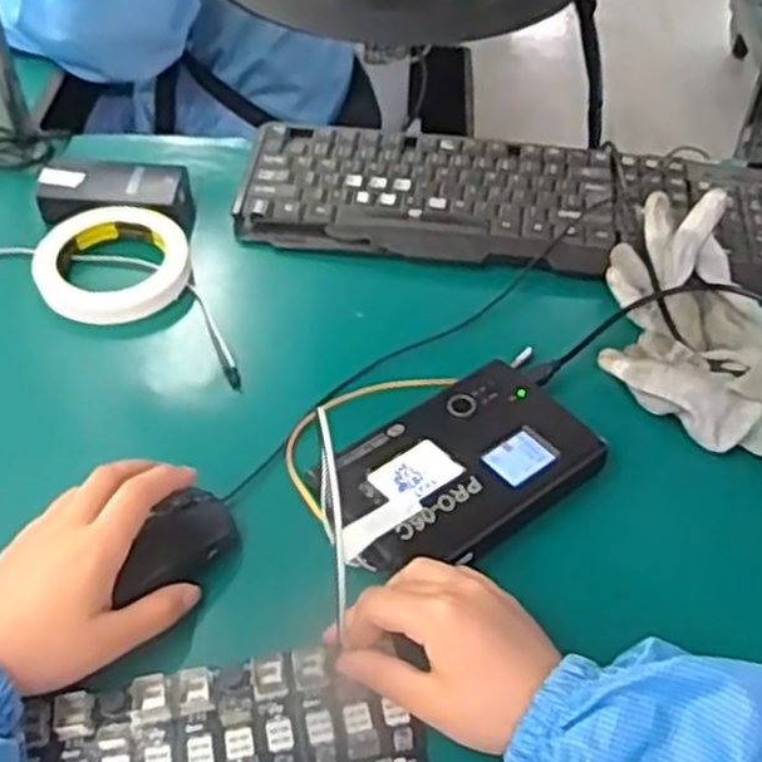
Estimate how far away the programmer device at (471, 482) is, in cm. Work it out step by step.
Edges: (346, 562), (576, 417)
True size ≈ 16.0 cm
Apparent size = √((576 − 346)² + (562 − 417)²) = 272 px
Focal length ≈ 900 px
Distance from the camera = focal length × true size / apparent size = 900 × 16.0 / 272 = 52.9 cm
